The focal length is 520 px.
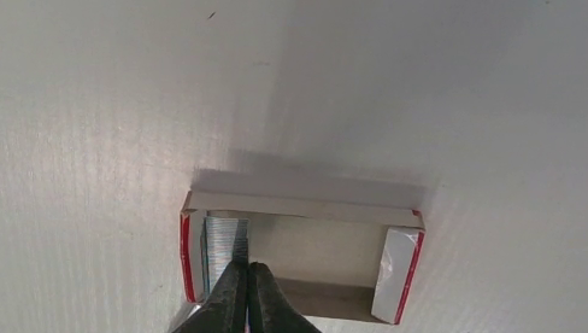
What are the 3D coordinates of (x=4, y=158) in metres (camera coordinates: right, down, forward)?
(-0.088, -0.003, 0.152)

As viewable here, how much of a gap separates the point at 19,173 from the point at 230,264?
75 millimetres

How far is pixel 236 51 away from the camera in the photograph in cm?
13.1

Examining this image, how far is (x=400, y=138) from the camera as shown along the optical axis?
140 millimetres

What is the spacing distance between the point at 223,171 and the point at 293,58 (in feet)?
0.127

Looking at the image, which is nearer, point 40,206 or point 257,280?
point 257,280

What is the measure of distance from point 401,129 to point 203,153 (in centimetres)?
5.4

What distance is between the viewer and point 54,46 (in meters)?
0.133

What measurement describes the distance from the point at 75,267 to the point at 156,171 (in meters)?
0.053

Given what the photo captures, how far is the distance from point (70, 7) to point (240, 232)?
0.077 m

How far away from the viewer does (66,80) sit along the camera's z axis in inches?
5.41

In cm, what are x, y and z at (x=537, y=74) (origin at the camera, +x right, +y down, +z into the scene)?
(5.7, -2.2, 12.9)

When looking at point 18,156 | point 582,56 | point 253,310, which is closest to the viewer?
point 253,310

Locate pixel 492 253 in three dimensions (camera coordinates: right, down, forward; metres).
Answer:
(0.058, 0.026, 0.157)

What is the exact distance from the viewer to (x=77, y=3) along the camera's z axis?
127 mm

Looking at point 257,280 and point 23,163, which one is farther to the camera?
point 23,163

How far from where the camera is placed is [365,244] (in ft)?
0.515

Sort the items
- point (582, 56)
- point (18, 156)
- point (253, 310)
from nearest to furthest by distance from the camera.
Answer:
point (253, 310) → point (582, 56) → point (18, 156)

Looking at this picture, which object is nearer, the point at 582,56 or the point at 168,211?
the point at 582,56

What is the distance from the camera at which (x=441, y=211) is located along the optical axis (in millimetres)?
150

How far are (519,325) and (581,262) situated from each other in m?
0.029

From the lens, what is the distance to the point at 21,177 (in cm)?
15.5

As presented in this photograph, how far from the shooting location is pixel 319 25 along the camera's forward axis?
127 millimetres
